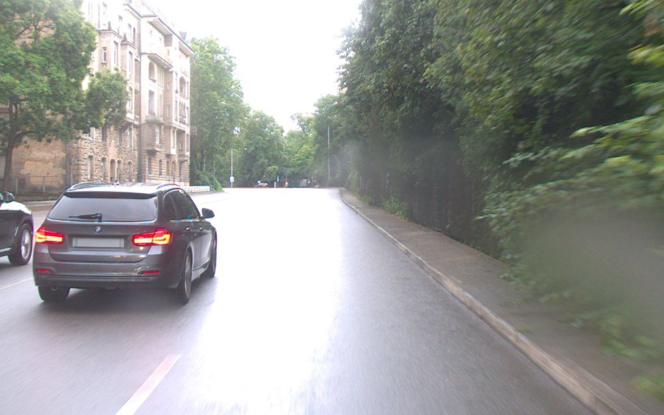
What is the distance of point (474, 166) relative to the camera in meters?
14.3

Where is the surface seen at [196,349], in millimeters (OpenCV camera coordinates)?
(-1221, 1223, 7591)

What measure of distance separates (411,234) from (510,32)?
12619 millimetres

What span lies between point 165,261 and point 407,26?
12.1 meters

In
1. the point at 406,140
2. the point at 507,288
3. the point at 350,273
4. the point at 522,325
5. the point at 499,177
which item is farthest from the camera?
the point at 406,140

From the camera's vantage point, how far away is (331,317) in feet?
31.3

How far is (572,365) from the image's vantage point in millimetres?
6452

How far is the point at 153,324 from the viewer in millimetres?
8880

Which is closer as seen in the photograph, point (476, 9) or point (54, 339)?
point (54, 339)

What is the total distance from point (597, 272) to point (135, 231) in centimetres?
488

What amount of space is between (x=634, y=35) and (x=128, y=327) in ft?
19.0

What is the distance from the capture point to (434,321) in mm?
9222

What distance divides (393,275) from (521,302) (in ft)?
15.6

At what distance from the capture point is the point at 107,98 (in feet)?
184

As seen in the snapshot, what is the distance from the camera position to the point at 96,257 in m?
8.91

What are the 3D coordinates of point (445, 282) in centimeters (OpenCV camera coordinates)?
(169, 107, 1250)

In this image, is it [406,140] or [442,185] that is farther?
[406,140]

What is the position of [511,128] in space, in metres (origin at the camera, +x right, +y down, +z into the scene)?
(2.37, -0.99, 10.94)

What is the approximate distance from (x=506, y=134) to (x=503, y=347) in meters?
3.56

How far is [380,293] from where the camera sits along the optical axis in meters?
11.8

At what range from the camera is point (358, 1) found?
21776 mm

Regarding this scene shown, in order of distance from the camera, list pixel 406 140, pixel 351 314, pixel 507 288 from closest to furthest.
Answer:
pixel 351 314 → pixel 507 288 → pixel 406 140

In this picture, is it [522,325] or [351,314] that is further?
[351,314]
